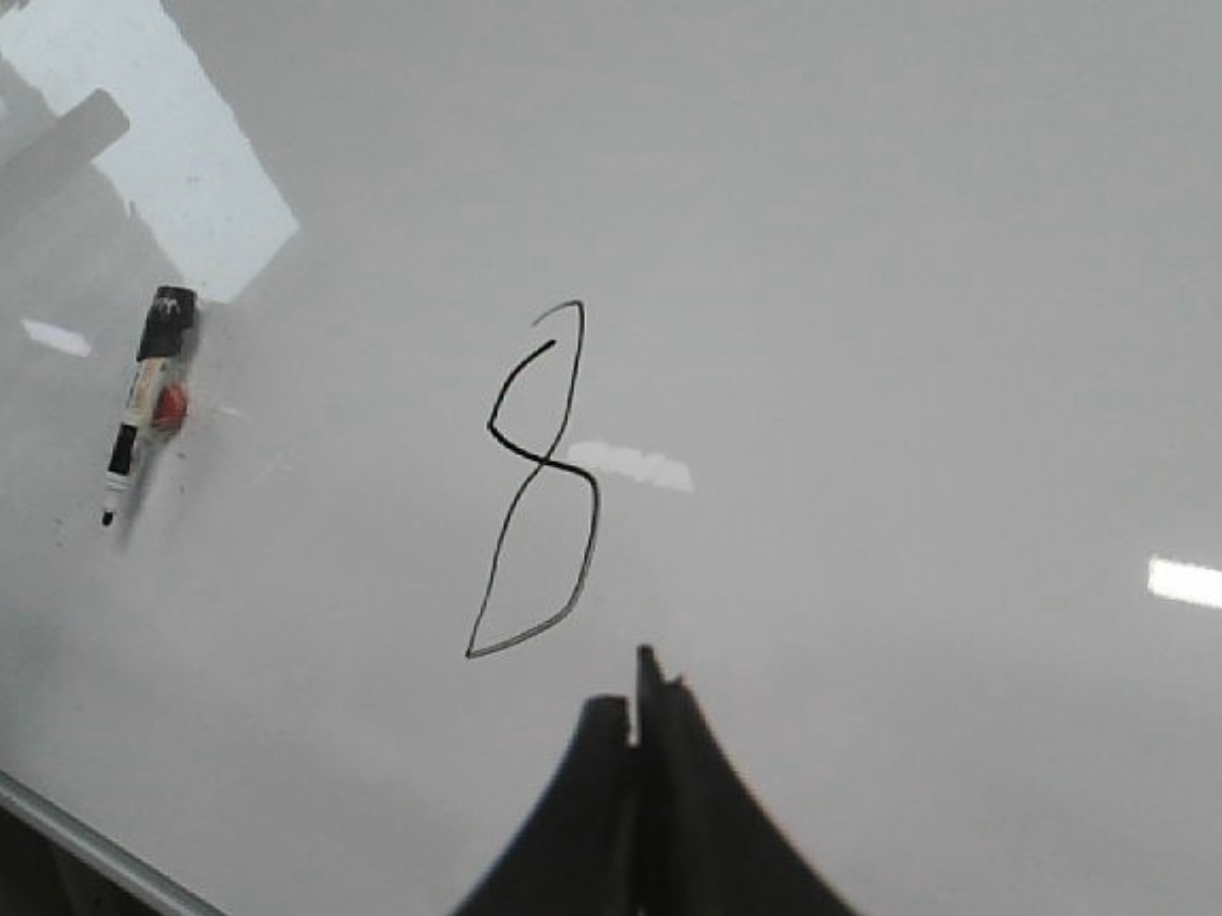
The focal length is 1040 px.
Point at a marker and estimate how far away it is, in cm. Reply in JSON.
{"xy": [171, 317], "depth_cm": 58.5}
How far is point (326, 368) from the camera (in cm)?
54.6
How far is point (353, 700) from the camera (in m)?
0.51
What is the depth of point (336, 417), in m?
0.54
